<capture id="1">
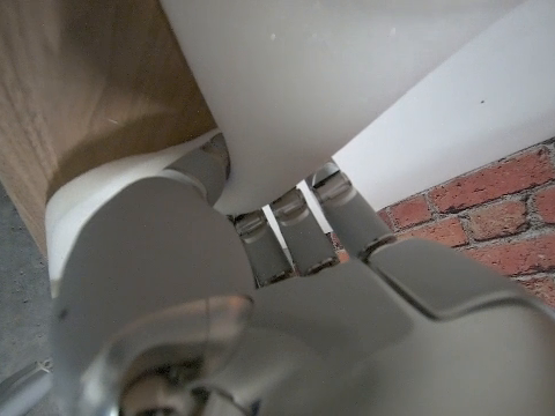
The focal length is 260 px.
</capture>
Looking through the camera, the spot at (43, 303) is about 0.611m away.
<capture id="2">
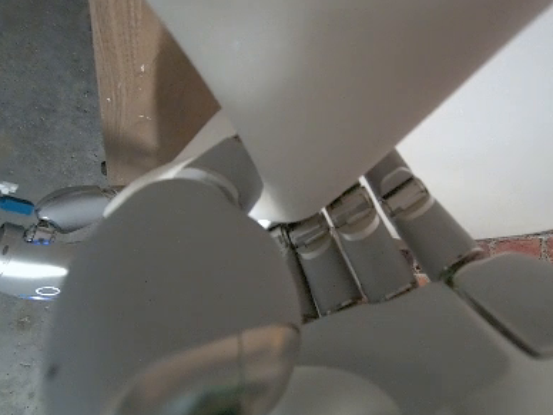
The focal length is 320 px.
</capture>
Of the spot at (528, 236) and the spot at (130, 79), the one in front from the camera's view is the spot at (130, 79).
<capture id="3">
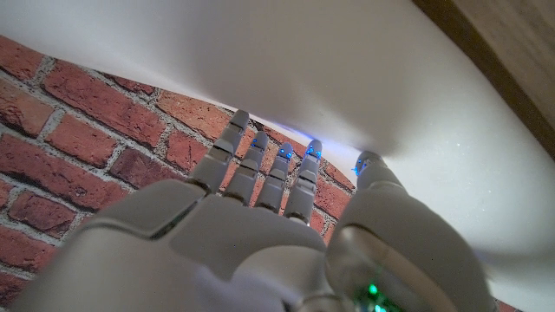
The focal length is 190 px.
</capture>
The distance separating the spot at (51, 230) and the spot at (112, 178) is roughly 0.128m.
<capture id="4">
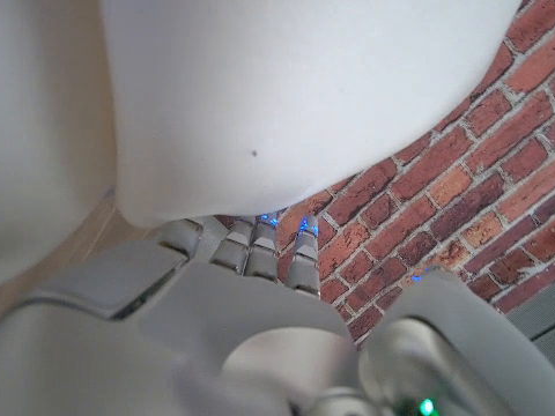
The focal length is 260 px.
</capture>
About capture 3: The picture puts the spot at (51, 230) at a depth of 0.333m.
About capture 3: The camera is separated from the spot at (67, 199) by 0.331m.
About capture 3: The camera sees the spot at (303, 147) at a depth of 0.394m.
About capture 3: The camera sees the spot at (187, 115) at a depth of 0.350m.
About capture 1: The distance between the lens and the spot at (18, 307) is 0.578m.
